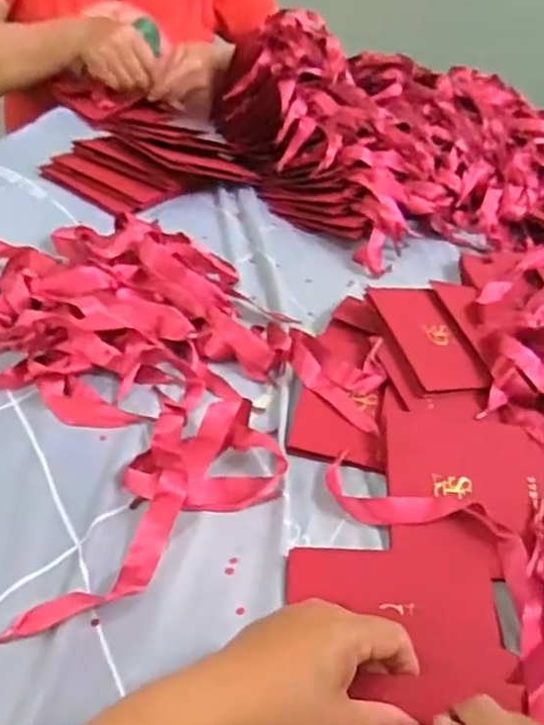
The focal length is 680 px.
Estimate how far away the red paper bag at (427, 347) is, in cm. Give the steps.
Opposite edges: (368, 289), (487, 385)
Physical size ≈ 14.2 cm
Apparent size = √((487 - 368)² + (385 - 289)²) = 153 px
Depth = focal length × physical size / apparent size = 680 × 14.2 / 153 = 63.1 cm
